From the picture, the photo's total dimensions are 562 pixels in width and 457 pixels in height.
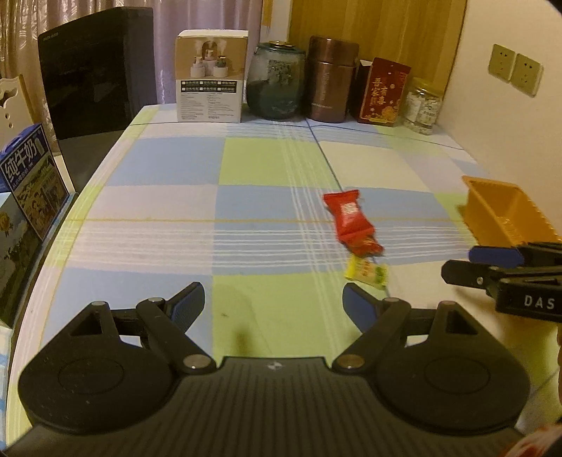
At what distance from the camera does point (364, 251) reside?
0.912ft

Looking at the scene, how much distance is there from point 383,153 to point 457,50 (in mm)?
501

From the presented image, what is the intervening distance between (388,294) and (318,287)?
0.255 feet

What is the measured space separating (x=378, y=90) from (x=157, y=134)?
0.491 m

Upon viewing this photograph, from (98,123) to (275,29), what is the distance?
1.981 feet

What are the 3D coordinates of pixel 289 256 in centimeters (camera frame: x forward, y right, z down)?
(27.6, 1.7, 3.6)

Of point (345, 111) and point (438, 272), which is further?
point (345, 111)

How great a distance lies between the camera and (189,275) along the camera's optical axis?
0.244 meters

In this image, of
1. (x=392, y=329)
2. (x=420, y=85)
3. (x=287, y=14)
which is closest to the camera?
(x=392, y=329)

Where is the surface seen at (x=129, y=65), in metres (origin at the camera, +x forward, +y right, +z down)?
(0.530, -0.384, -0.417)

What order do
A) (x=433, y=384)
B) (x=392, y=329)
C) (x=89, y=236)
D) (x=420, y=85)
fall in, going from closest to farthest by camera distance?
1. (x=433, y=384)
2. (x=392, y=329)
3. (x=89, y=236)
4. (x=420, y=85)

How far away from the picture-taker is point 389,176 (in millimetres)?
417

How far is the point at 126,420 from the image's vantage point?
0.036 m

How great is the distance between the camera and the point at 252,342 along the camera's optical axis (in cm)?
20.2

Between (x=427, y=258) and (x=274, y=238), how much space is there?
0.194m

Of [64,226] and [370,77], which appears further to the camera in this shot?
[370,77]

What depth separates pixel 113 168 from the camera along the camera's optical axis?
0.360m

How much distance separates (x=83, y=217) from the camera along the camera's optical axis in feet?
0.915

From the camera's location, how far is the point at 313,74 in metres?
0.499

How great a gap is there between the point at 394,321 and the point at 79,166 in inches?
38.01

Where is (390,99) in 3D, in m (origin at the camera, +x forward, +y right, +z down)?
(0.535, 0.280, -0.294)

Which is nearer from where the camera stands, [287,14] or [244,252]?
[244,252]

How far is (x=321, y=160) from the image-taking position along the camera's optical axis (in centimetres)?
43.4
